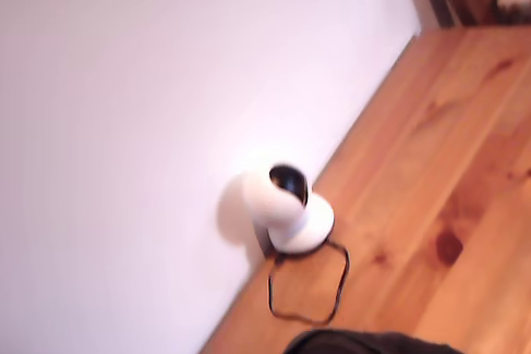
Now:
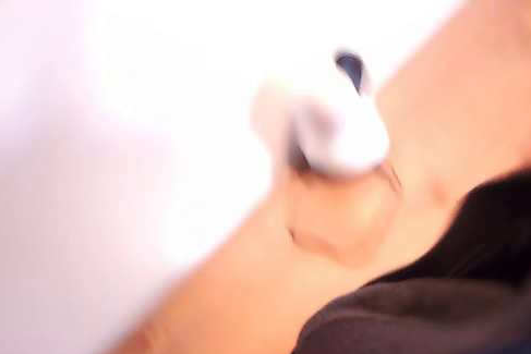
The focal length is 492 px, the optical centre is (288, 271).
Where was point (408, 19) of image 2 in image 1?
[334, 107]
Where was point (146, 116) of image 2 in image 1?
[135, 246]
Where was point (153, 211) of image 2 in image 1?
[156, 313]
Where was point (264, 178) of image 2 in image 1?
[242, 262]
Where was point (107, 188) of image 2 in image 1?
[116, 307]
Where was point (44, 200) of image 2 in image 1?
[71, 329]
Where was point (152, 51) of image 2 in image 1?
[129, 201]
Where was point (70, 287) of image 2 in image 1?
out of view
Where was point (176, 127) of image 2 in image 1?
[160, 248]
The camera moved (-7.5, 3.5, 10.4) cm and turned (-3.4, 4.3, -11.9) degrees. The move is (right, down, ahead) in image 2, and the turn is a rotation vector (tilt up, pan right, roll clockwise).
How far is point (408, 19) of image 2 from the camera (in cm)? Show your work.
Same point in image 1: (334, 107)
Lens distortion: small
Corrected for the turn = (334, 107) rotated by (3.4, -4.3, 11.9) degrees = (334, 85)
Disparity in x = 334 − 408 = -74 px
Pixels from centre = 334 − 288 = 46 px
Depth = (focal length × move right − pixels from centre × move ahead) / disparity = (492 × (-7.5) − 46 × 10.4) / (-74) = (-3690 − 478.4) / (-74) = -4168.4 / (-74) = 56.3 cm
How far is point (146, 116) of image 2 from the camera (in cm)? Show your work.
Same point in image 1: (135, 246)
Lens distortion: small
Corrected for the turn = (135, 246) rotated by (3.4, -4.3, 11.9) degrees = (104, 180)
Disparity in y = 180 − 116 = 64 px
Pixels from centre = 180 − 271 = -91 px
Depth = (focal length × move down − pixels from centre × move ahead) / disparity = (492 × 3.5 − (-91) × 10.4) / 64 = (1722 − (-946.4)) / 64 = 2668.4 / 64 = 41.7 cm
